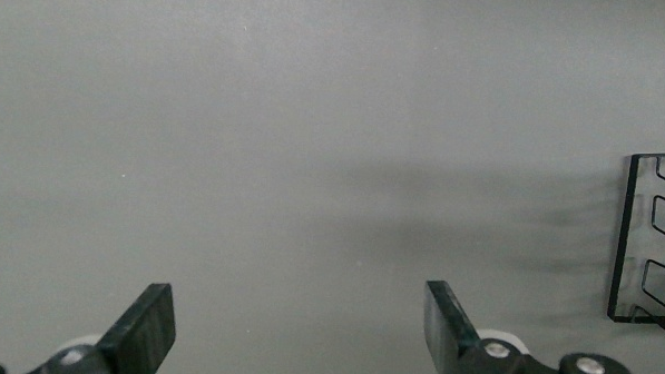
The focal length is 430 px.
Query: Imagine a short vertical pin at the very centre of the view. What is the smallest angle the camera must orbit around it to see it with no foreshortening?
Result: 73 deg
